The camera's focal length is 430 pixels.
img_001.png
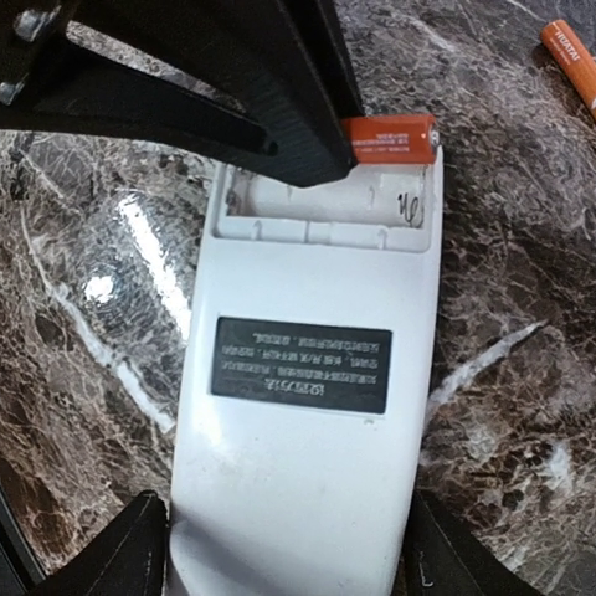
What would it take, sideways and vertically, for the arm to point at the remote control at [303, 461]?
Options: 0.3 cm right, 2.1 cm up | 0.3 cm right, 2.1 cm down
0.3 cm right, 2.1 cm up
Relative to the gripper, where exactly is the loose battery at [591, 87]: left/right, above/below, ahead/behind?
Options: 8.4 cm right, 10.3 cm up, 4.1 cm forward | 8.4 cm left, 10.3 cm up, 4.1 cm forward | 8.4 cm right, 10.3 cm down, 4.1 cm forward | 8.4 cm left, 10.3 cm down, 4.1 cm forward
8.4 cm right, 10.3 cm up, 4.1 cm forward
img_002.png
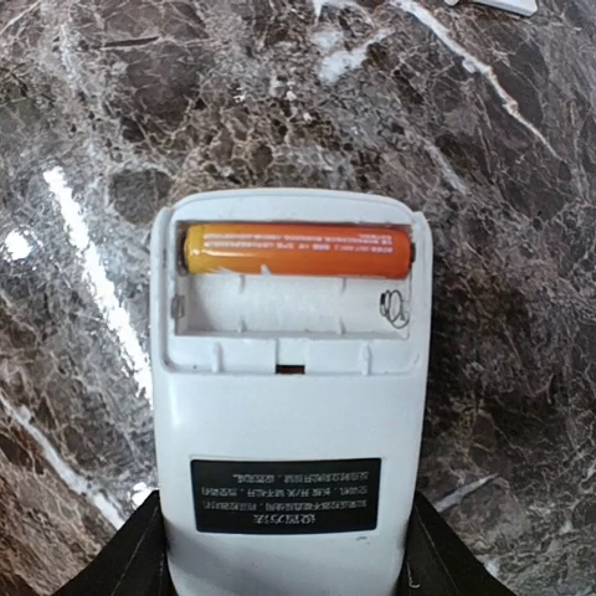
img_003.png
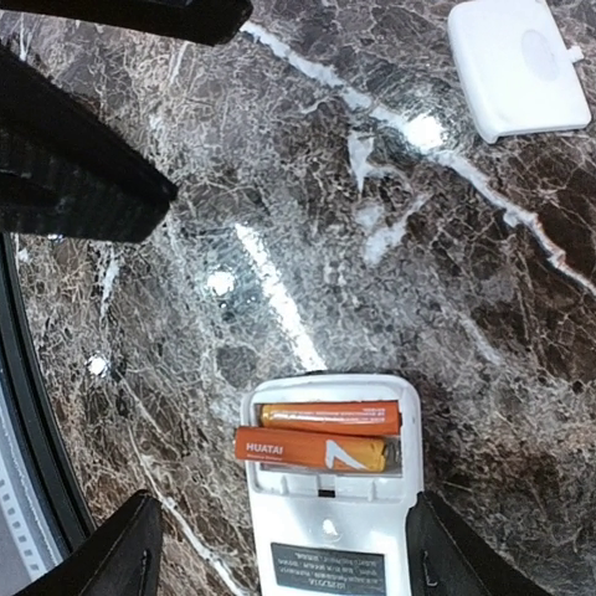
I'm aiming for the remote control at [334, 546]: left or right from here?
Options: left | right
right
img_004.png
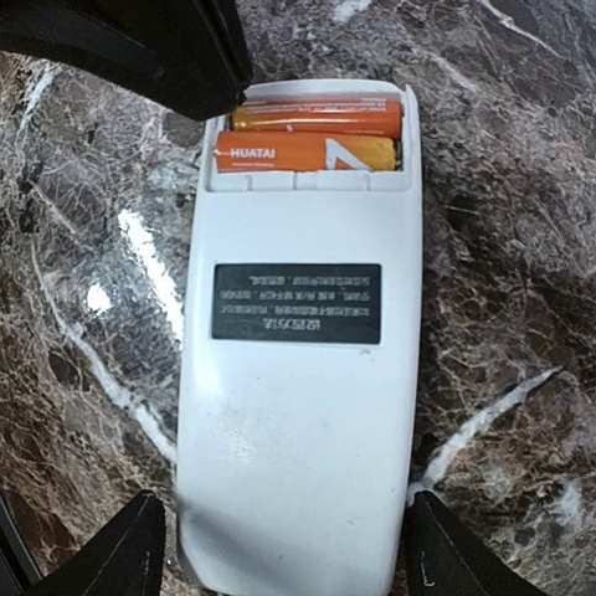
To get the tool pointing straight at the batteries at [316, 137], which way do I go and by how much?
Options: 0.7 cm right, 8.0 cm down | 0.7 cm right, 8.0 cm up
0.7 cm right, 8.0 cm up
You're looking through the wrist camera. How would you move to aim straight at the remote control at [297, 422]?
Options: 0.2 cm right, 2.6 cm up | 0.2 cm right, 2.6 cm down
0.2 cm right, 2.6 cm up
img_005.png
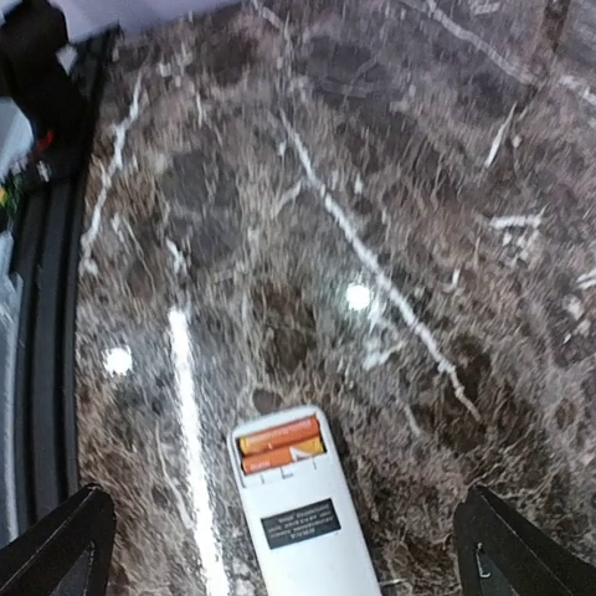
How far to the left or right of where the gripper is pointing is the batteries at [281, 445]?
0.3 cm left
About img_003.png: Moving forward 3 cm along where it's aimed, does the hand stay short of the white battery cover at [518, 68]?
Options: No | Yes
Yes
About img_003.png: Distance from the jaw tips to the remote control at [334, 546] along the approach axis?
0.6 cm
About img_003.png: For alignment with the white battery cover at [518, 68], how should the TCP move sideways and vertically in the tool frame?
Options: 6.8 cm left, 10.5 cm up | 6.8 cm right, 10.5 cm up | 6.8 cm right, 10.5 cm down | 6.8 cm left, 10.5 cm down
6.8 cm right, 10.5 cm up
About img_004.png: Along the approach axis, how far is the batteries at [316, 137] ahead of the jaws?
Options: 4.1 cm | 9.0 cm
4.1 cm
